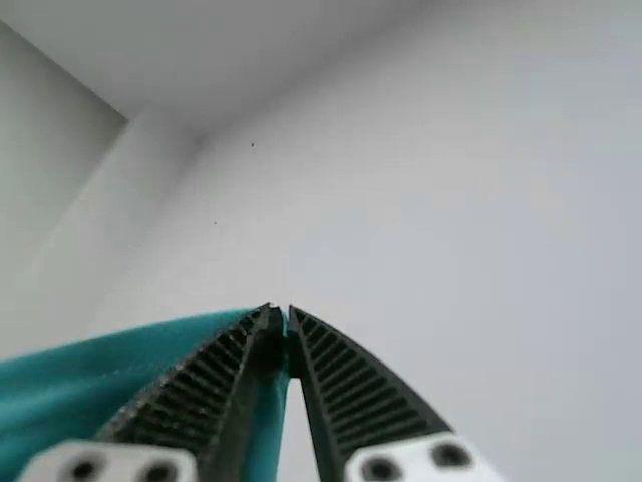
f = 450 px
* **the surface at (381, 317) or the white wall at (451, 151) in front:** The surface at (381, 317)
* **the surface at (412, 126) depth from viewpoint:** 0.58 m
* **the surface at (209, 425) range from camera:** 0.08 m
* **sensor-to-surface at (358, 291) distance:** 0.47 m
